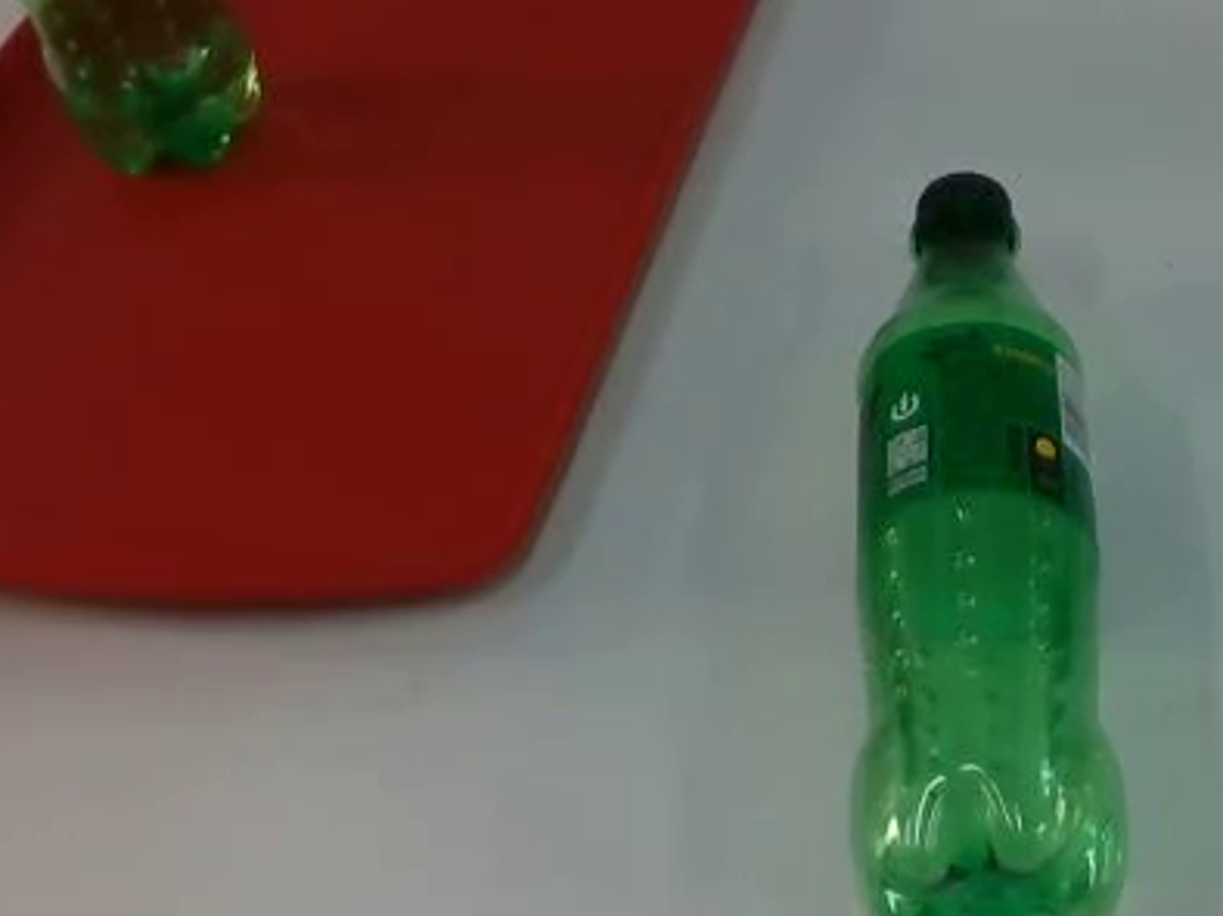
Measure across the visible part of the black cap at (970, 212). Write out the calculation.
Actual size: about 2.8 cm
Opposite edges: (916, 214), (1012, 211)
Apparent size = sqrt((1012 - 916)^2 + (214 - 211)^2) = 96 px
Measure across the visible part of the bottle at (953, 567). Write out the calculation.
Actual size: about 5.7 cm
Opposite edges: (860, 572), (1096, 561)
Apparent size = sqrt((1096 - 860)^2 + (572 - 561)^2) = 236 px
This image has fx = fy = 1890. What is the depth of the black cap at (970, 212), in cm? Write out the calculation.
Depth = focal length * actual size / apparent size = 1890 * 2.8 / 96 = 55.1 cm
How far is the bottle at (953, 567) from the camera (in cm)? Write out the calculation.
Depth = focal length * actual size / apparent size = 1890 * 5.7 / 236 = 45.6 cm
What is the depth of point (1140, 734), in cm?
47.3
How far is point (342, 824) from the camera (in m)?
0.472
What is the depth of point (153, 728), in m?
0.496
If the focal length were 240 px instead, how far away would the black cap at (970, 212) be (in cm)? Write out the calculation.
Depth = focal length * actual size / apparent size = 240 * 2.8 / 96 = 7.0 cm
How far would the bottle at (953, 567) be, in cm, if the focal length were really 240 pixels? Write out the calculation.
Depth = focal length * actual size / apparent size = 240 * 5.7 / 236 = 5.8 cm
